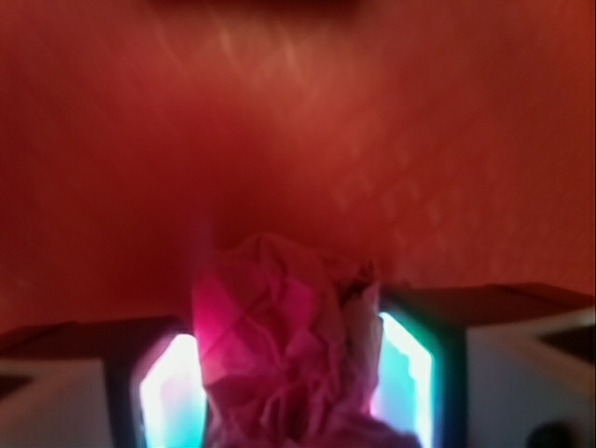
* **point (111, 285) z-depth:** 0.07 meters.
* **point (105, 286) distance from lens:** 0.07 meters.
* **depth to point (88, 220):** 0.06 meters.
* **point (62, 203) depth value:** 0.06 meters.
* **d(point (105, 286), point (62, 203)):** 0.02 meters.
